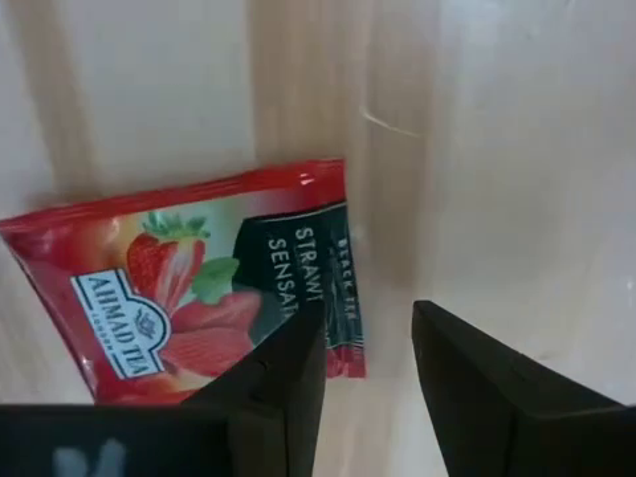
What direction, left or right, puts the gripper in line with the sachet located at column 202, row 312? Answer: left
